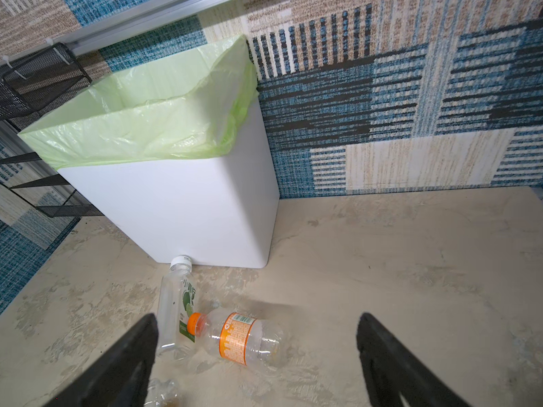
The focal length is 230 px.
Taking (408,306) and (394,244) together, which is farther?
(394,244)

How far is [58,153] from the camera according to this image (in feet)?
0.945

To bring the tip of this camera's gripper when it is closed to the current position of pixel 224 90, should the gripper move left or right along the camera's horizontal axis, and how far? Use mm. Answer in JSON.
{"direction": "left", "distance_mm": 48}

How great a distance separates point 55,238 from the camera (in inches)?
27.00

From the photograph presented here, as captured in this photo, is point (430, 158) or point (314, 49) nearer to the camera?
point (314, 49)

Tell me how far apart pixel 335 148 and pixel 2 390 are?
0.757 metres

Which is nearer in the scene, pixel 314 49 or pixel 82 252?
pixel 314 49

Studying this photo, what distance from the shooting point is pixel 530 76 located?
33.7 cm

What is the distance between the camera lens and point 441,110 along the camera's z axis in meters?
0.388

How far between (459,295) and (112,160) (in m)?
0.504

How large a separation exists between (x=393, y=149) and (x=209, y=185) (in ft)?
1.162

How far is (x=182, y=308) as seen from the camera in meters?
0.367

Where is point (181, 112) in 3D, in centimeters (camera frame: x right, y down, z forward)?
(-8.8, -8.3, 21.7)

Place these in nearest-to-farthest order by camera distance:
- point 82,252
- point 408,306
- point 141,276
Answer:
point 408,306, point 141,276, point 82,252

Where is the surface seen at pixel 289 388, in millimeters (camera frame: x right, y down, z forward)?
(23, 233, 313)

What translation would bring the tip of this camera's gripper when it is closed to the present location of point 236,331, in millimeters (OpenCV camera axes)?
(-42, 116, 222)

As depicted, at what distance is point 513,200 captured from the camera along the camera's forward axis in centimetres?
42.0

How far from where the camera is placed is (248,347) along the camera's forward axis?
0.304 metres

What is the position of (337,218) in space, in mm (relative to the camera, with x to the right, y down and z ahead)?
(132, 29, 474)

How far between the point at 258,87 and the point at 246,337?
378mm

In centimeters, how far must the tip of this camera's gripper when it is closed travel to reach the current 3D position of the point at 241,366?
30.7

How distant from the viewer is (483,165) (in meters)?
0.437

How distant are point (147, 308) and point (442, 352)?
0.480 metres

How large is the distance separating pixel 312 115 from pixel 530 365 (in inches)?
16.60

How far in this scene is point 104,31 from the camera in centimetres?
34.4

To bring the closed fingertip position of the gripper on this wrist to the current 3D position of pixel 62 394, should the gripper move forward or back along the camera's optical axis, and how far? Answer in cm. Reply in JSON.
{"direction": "back", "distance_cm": 3.9}

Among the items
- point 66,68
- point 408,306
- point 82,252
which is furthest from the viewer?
point 82,252
